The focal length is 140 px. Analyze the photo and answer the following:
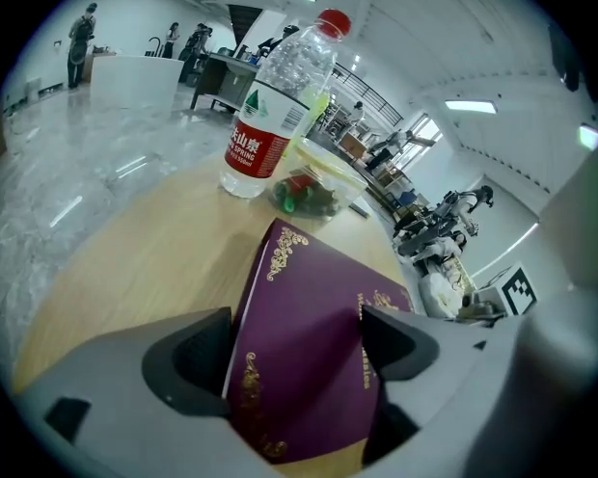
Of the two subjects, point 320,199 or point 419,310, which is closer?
point 320,199

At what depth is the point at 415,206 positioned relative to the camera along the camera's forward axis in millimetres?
2826

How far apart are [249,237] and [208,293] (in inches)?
2.71

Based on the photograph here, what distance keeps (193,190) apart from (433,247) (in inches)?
118.54

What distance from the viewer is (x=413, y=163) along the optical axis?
4.03m

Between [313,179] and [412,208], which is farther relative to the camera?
[412,208]

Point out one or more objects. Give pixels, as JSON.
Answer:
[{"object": "maroon book", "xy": [301, 301]}, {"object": "water bottle", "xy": [271, 108]}, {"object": "clear food tub", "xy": [314, 191]}]

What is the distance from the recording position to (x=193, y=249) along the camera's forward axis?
10.8cm

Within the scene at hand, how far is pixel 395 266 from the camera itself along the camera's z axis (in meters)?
0.34

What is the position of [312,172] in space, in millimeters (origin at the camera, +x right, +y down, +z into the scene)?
(16, -82, 168)

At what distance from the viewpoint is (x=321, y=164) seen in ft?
0.52

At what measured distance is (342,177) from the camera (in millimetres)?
179

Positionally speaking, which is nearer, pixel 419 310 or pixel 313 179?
pixel 313 179

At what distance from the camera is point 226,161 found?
0.464ft

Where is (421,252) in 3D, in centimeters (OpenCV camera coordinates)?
(216.1, 24.5, 211.3)

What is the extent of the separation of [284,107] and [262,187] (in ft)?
0.33

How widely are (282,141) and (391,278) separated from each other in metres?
0.33

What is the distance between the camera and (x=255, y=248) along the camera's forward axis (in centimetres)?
14.5
